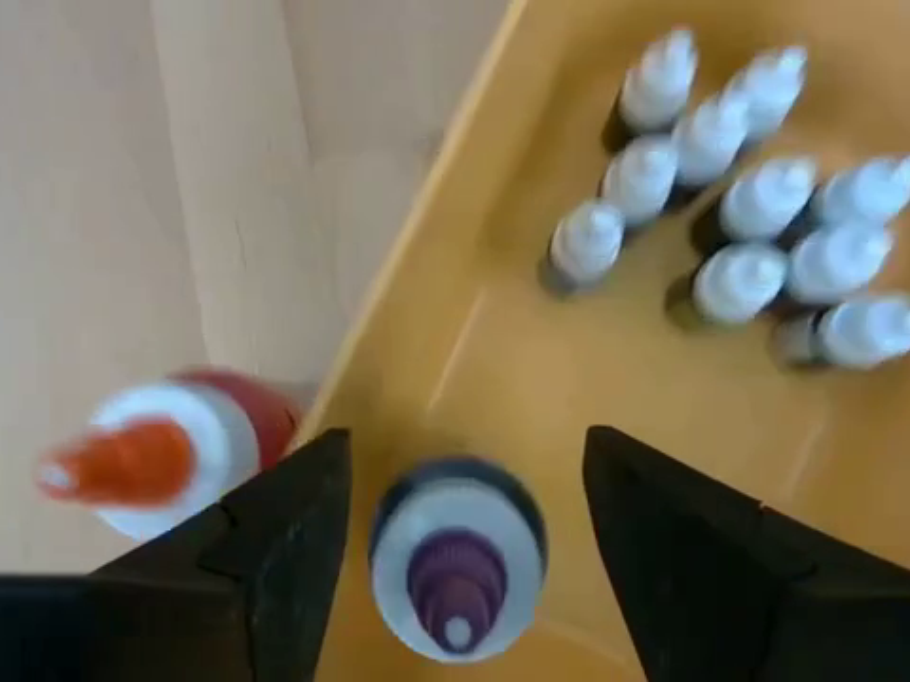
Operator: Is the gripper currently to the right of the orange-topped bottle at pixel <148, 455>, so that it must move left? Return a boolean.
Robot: true
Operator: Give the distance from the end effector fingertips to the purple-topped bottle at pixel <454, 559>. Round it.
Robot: roughly 2 centimeters
